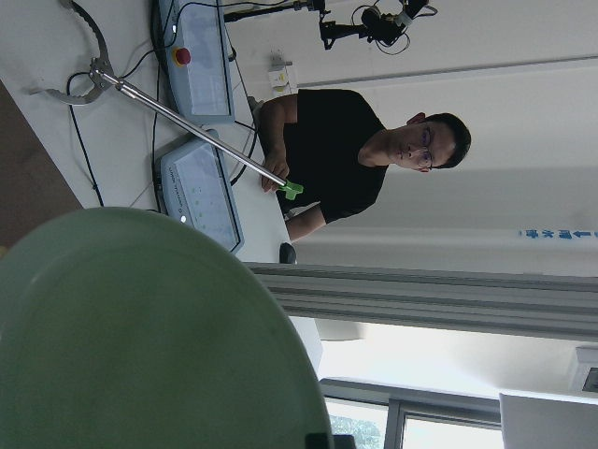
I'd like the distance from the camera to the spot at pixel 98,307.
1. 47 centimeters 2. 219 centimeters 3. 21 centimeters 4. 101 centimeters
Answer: 3.
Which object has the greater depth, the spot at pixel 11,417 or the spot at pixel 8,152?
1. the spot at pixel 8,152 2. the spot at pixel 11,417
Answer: 1.
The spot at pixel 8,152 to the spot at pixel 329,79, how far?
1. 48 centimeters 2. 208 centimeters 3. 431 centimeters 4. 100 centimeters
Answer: 2.
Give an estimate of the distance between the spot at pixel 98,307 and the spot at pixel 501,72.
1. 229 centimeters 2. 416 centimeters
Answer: 1.
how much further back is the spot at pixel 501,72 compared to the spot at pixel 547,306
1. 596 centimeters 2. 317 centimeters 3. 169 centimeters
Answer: 3.
